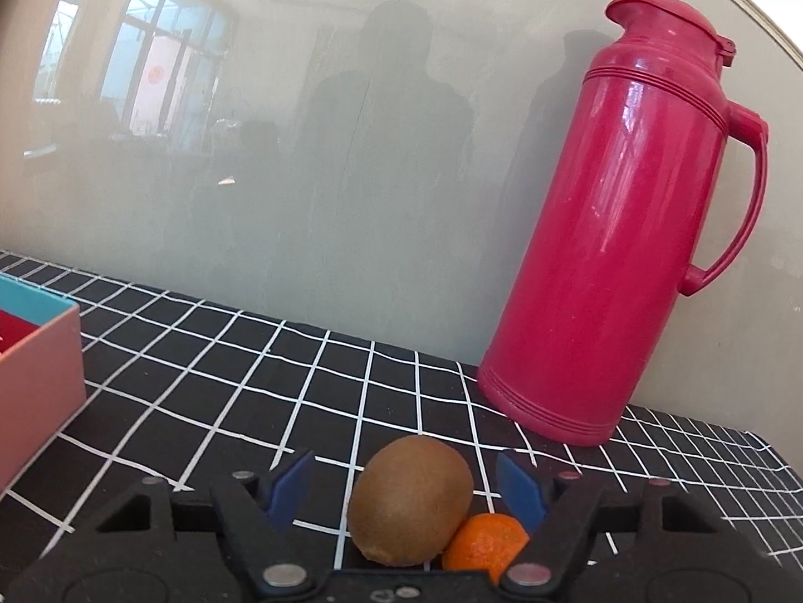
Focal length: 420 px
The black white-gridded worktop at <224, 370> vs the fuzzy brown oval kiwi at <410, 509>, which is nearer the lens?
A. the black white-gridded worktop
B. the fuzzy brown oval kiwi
B.

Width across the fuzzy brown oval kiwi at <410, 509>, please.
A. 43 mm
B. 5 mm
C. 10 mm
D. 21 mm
A.

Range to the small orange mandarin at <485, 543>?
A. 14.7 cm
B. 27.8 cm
A.

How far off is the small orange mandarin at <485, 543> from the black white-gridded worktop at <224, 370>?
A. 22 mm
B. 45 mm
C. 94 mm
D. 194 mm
D.

